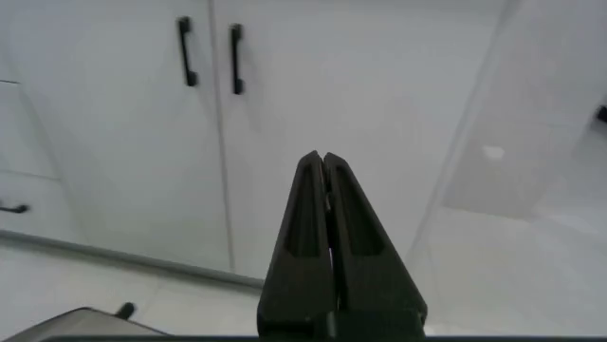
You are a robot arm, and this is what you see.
**Question:** which one is more distant point 514,292 or point 418,189
Use a full sentence.
**Answer:** Ranking point 514,292 and point 418,189 by depth, the farther comes out as point 514,292.

**Question:** Depth to point 511,172, please. Answer in cm. Round it. Use a full sentence.
**Answer:** In this image, the depth of point 511,172 is roughly 104 centimeters.

**Question:** Give the 3D distance separating point 361,136 and point 514,292. Answer in cm. Round it. Use a full sentence.
**Answer:** Point 361,136 and point 514,292 are 71 centimeters apart.

**Question:** What's the depth of point 546,59 in this frame? Answer in cm. Round it. Use a full sentence.
**Answer:** The camera is separated from point 546,59 by 88 centimeters.

**Question:** the depth at point 574,28? Answer in cm. Round it. Use a full sentence.
**Answer:** Point 574,28 sits 83 centimeters from the camera.

